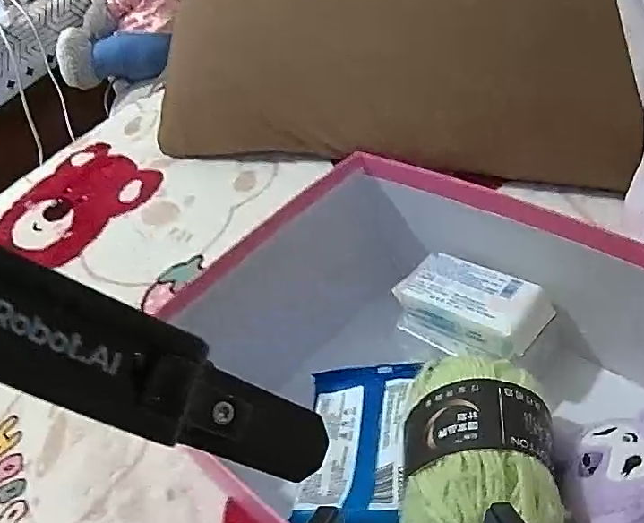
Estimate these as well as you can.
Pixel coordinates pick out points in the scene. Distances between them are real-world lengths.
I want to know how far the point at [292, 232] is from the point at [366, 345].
3.1 inches.
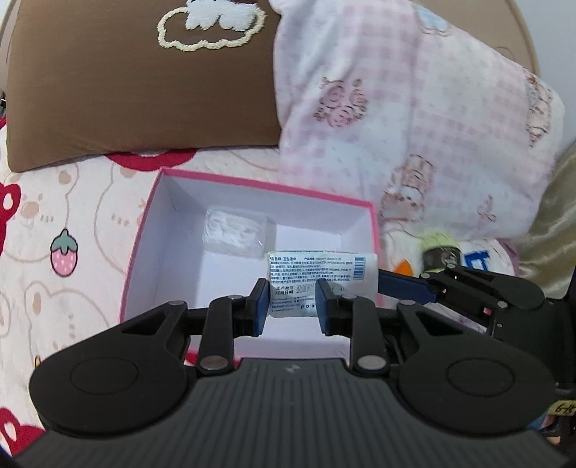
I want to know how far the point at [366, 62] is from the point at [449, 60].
5.3 inches.
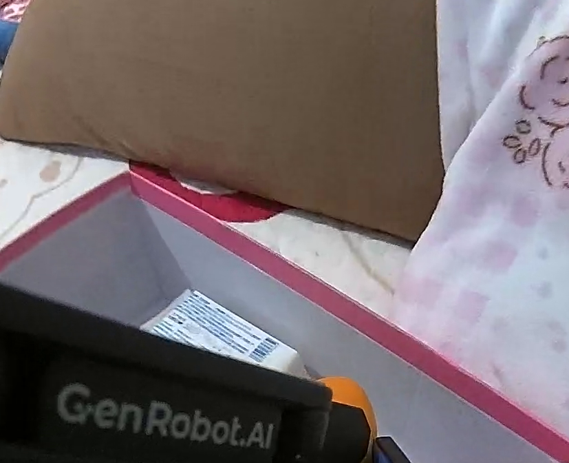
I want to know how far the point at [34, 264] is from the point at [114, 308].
2.1 inches.
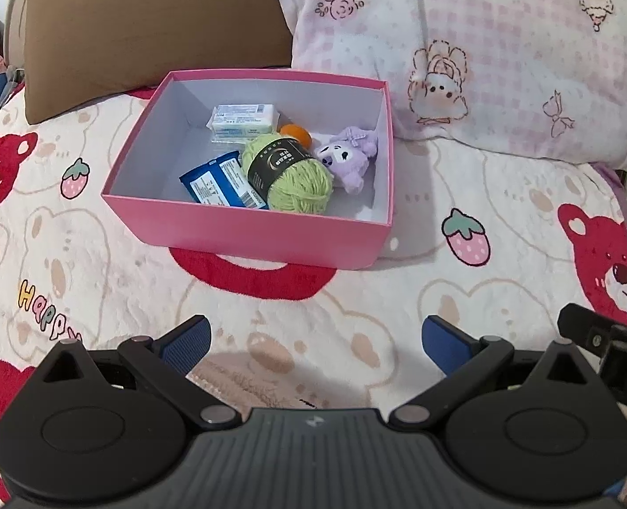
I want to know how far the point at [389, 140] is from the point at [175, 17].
14.8 inches.
